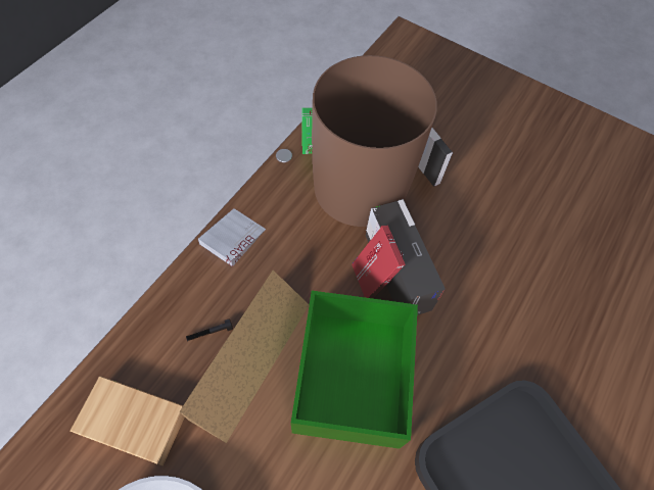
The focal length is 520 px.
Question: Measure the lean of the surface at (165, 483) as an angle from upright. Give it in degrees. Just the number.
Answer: 25

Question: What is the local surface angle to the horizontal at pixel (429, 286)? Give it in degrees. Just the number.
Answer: 1

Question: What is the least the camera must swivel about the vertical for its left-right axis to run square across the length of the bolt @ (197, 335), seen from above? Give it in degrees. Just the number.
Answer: 65

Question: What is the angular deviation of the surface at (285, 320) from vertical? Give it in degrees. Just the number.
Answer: 45

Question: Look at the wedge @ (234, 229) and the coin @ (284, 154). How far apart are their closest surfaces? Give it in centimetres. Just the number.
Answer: 8.1

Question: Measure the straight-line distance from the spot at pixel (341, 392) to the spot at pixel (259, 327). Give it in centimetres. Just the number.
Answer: 9.7

